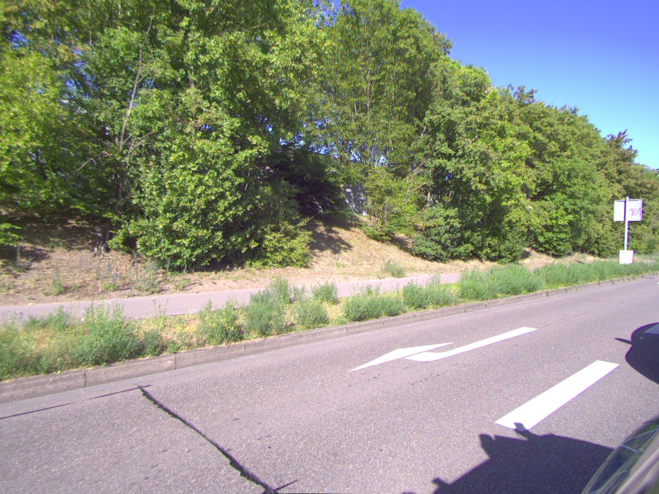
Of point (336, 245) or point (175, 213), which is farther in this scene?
point (336, 245)

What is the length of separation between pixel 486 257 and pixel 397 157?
679cm

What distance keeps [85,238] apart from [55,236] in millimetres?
673

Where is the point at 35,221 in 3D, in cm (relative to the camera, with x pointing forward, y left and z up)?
(1020, 766, 64)

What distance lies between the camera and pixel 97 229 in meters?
9.88

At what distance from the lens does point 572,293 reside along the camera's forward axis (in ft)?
45.6

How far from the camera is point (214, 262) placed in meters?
11.5

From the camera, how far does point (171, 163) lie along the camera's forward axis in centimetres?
1068

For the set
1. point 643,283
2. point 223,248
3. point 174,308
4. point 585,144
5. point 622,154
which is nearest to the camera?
point 174,308

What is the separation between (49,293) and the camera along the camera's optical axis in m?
7.62

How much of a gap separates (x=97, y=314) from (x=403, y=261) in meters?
12.5

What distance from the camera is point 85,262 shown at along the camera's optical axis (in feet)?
30.6

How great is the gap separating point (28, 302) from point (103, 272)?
1.51 m

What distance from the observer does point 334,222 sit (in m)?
18.9

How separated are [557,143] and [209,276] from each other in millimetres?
26361

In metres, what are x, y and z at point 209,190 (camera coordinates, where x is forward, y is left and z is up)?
(10.02, 3.01, 1.36)

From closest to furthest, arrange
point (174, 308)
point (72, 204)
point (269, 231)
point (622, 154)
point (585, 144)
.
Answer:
1. point (174, 308)
2. point (72, 204)
3. point (269, 231)
4. point (585, 144)
5. point (622, 154)

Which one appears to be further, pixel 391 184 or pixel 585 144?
pixel 585 144

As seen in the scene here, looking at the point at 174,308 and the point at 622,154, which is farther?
the point at 622,154

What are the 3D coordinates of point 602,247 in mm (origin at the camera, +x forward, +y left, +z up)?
(36088, -23024, -39)

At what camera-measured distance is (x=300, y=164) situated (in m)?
16.9

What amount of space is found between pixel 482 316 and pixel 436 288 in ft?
4.55

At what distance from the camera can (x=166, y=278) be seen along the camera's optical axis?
9538mm
